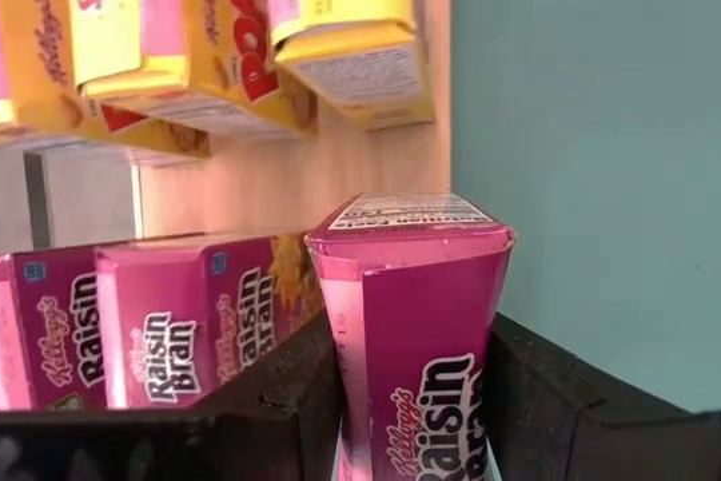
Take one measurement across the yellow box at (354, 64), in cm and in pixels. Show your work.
True size ≈ 4.8 cm
Edge pixels: (279, 64), (426, 64)
Apparent size = 426 − 279 = 147 px
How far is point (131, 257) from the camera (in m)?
0.140
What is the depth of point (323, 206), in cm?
25.0
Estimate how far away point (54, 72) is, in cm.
16.2
